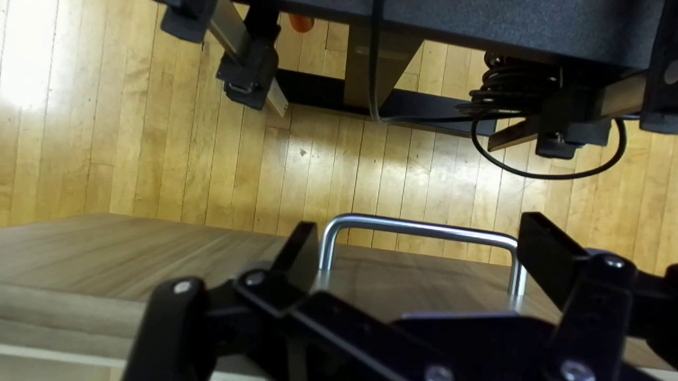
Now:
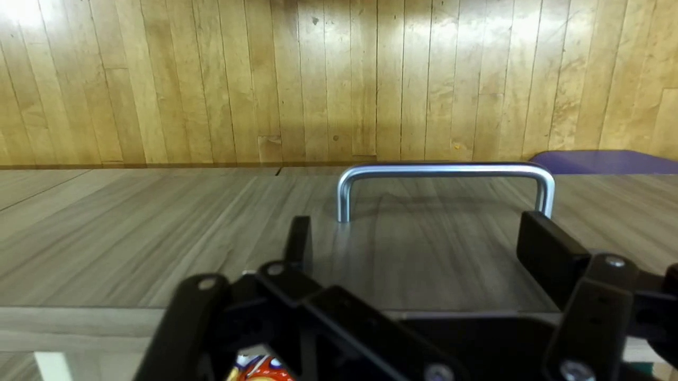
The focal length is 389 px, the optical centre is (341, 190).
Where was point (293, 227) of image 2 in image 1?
on the gripper
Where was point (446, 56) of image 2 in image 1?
[417, 201]
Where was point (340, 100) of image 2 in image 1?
hidden
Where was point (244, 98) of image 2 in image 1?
[222, 210]
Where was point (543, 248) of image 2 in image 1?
on the gripper
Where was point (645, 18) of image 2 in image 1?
[589, 196]
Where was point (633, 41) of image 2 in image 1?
[580, 213]
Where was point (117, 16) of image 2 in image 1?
[119, 119]
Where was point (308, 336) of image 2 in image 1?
on the gripper
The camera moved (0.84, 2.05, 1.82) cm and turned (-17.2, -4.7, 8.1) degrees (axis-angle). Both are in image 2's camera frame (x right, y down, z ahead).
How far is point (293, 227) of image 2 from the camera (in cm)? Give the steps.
Same point in image 1: it moves with the camera, so can't triangulate
Depth by eye ≈ 14.7 cm
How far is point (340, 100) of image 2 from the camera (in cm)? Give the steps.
Same point in image 1: hidden, so can't triangulate
Depth by eye ≈ 91.8 cm
